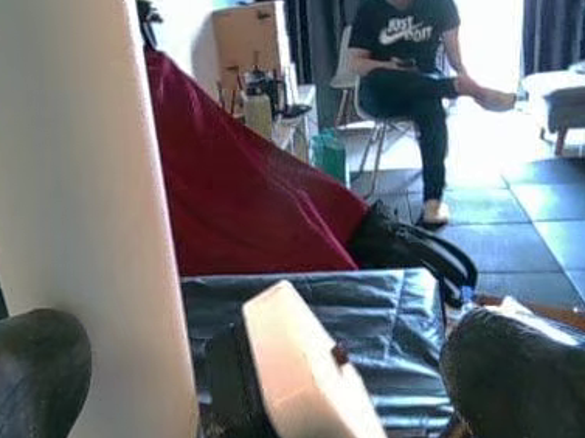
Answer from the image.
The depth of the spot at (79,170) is 9.5 cm.
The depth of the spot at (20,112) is 9.4 cm.
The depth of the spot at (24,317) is 8.4 cm.
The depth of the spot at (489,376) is 9.1 cm.
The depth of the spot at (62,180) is 9.4 cm.
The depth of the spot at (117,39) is 9.8 cm.
